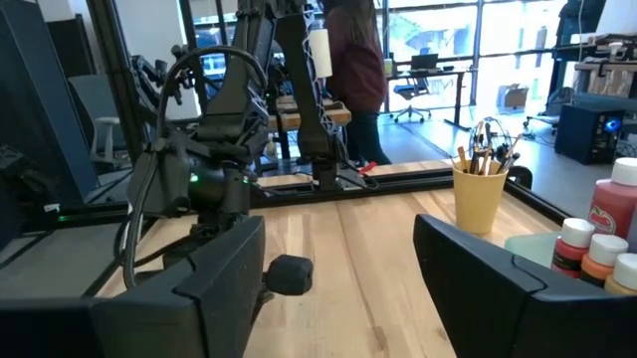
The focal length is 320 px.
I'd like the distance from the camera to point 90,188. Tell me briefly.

The depth of point 90,188 is 3.012 metres.

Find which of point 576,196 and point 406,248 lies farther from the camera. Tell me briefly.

Given point 576,196 and point 406,248, the farther one from the lens is point 576,196.

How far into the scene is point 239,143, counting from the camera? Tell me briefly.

The z-distance from the camera to point 239,143 is 0.347 metres.

